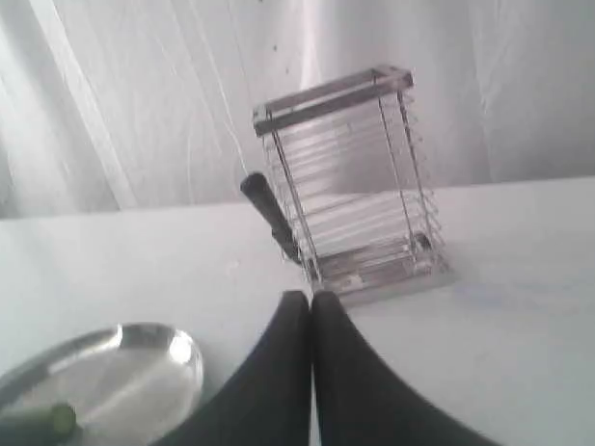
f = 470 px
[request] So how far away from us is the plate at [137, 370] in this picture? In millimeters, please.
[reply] 488 millimeters
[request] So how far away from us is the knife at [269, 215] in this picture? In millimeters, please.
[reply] 479 millimeters
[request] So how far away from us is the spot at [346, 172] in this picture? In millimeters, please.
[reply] 814 millimeters
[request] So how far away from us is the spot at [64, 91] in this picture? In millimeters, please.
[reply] 1006 millimeters
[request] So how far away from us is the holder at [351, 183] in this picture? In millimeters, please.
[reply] 818 millimeters
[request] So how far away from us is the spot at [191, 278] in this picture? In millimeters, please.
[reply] 671 millimeters
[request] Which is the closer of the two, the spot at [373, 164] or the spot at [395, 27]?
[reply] the spot at [395, 27]
